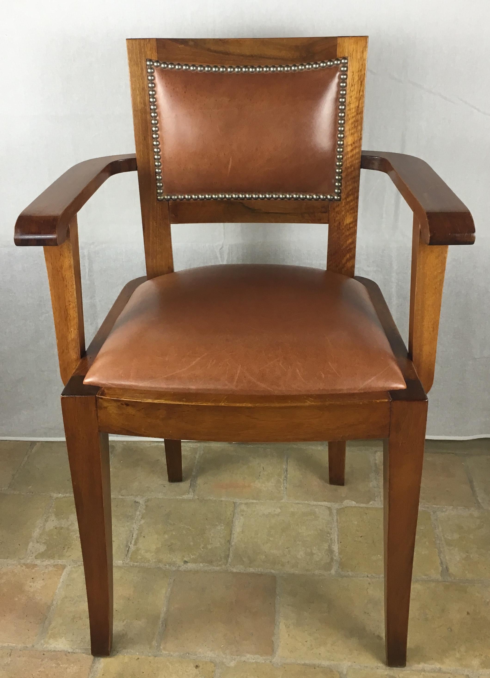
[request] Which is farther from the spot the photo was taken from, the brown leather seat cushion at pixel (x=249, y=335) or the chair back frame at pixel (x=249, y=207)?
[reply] The chair back frame
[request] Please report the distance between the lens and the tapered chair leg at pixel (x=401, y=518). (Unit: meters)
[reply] 1.545 m
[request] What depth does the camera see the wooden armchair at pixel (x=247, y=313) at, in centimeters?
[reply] 157.4 cm
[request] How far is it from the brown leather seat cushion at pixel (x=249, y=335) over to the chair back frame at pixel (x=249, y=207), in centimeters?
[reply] 33.8 cm
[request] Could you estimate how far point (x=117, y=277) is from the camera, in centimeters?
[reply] 210.0 cm
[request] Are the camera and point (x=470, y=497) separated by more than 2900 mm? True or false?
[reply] False
